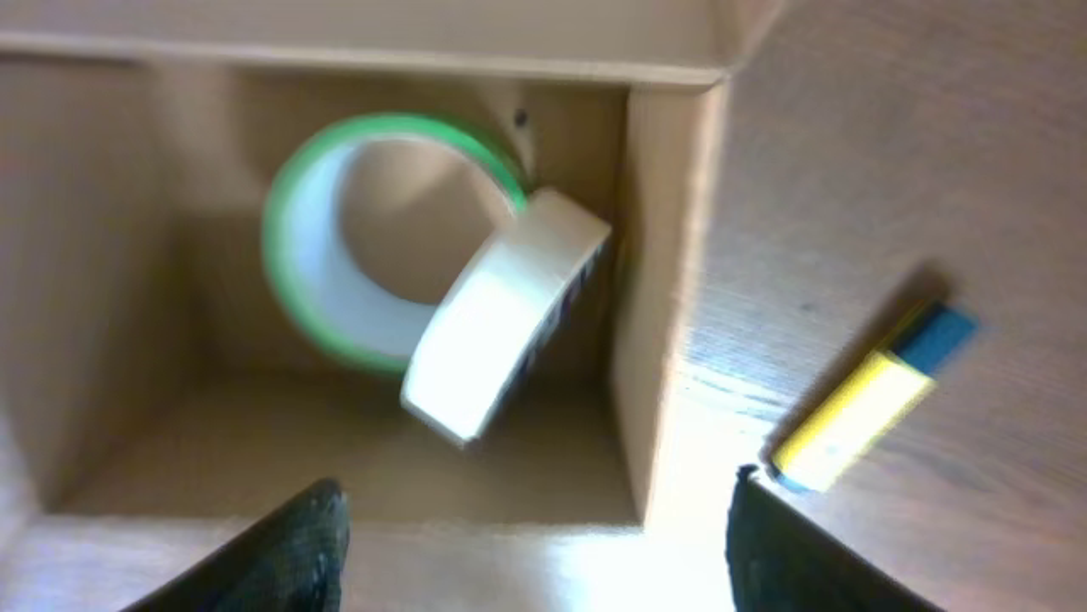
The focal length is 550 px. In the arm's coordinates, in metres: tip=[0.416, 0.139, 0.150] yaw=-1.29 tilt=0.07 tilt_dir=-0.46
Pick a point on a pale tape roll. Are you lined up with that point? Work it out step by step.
Pale tape roll: pixel (515, 289)
Spot straight below the gripper: (527, 329)
Error right in the image ≈ -0.003 m
Error up in the image ≈ 0.010 m
Image right, in the arm's axes = (cos(yaw), sin(yaw)) = (cos(-1.29), sin(-1.29)) = (0.277, -0.961)
Image up, in the arm's axes = (-sin(yaw), cos(yaw)) = (0.961, 0.277)
Move = error right · image right + error up · image up = -0.003 · (0.277, -0.961) + 0.010 · (0.961, 0.277) = (0.009, 0.006) m
Goal = tip + move = (0.416, 0.139) + (0.009, 0.006) = (0.425, 0.145) m
Length of the move = √(0.009² + 0.006²) = 0.011 m
Lined up (within 0.02 m)? 0.011 < 0.02, so yes
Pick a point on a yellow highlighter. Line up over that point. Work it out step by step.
Yellow highlighter: pixel (885, 388)
Spot straight below the gripper: (527, 329)
Error right in the image ≈ 0.168 m
Error up in the image ≈ -0.062 m
Image right, in the arm's axes = (cos(yaw), sin(yaw)) = (cos(-1.29), sin(-1.29)) = (0.277, -0.961)
Image up, in the arm's axes = (-sin(yaw), cos(yaw)) = (0.961, 0.277)
Move = error right · image right + error up · image up = 0.168 · (0.277, -0.961) + (-0.062) · (0.961, 0.277) = (-0.013, -0.179) m
Goal = tip + move = (0.416, 0.139) + (-0.013, -0.179) = (0.403, -0.040) m
Length of the move = √((-0.013)² + (-0.179)²) = 0.179 m
Lined up before the move (within 0.02 m)? 0.179 ≥ 0.02, so no
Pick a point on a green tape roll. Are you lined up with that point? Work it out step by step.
Green tape roll: pixel (364, 323)
Spot straight below the gripper: (527, 329)
Error right in the image ≈ -0.063 m
Error up in the image ≈ -0.019 m
Image right, in the arm's axes = (cos(yaw), sin(yaw)) = (cos(-1.29), sin(-1.29)) = (0.277, -0.961)
Image up, in the arm's axes = (-sin(yaw), cos(yaw)) = (0.961, 0.277)
Move = error right · image right + error up · image up = -0.063 · (0.277, -0.961) + (-0.019) · (0.961, 0.277) = (-0.036, 0.055) m
Goal = tip + move = (0.416, 0.139) + (-0.036, 0.055) = (0.380, 0.194) m
Length of the move = √((-0.036)² + 0.055²) = 0.066 m
Lined up (within 0.02 m)? 0.066 ≥ 0.02, so no
